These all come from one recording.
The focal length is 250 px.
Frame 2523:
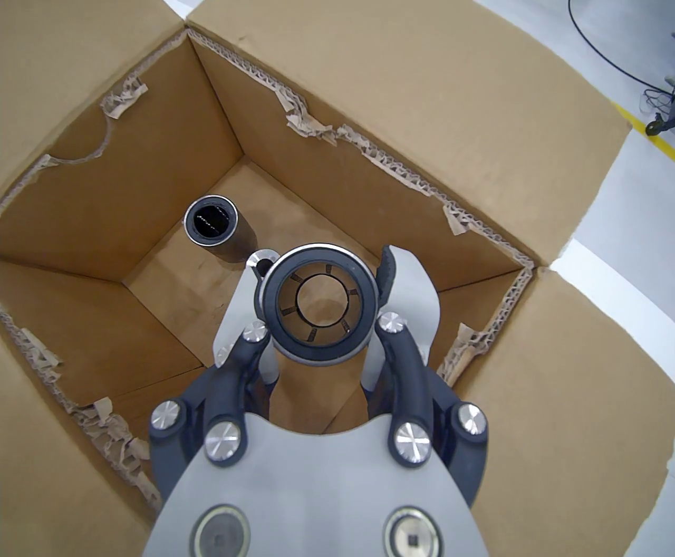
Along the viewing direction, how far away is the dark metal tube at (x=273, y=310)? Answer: 99 millimetres
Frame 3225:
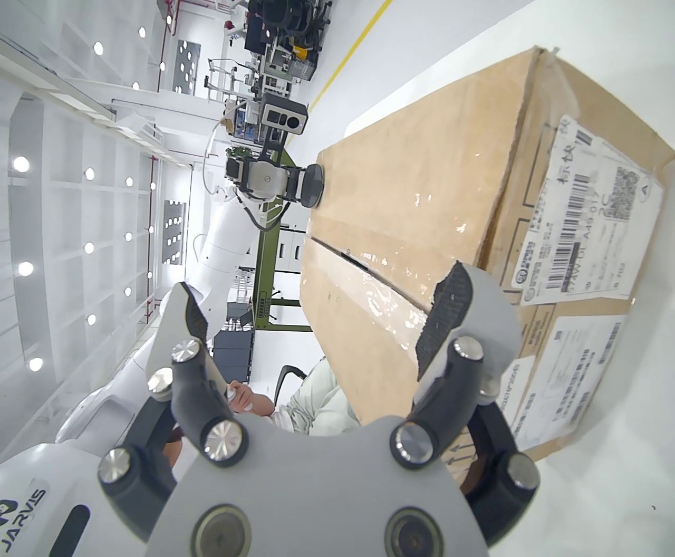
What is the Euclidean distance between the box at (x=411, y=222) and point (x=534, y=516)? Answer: 298 millimetres
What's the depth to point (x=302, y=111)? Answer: 351 millimetres
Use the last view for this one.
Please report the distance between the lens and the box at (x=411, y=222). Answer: 151 millimetres
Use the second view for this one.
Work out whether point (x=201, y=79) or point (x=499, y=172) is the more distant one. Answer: point (x=201, y=79)
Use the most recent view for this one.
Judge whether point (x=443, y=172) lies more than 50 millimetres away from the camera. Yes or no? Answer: yes
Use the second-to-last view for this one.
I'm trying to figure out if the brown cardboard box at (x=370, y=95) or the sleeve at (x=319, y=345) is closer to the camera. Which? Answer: the sleeve
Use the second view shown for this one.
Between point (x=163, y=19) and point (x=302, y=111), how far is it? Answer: 7823 millimetres
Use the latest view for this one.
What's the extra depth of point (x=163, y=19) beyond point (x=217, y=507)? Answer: 4910 millimetres
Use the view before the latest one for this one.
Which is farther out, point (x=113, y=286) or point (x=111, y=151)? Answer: point (x=113, y=286)
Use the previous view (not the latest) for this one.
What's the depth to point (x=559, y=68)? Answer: 142 millimetres
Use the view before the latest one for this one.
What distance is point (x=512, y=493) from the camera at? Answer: 110 millimetres
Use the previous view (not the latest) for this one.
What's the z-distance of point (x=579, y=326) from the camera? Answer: 126 millimetres
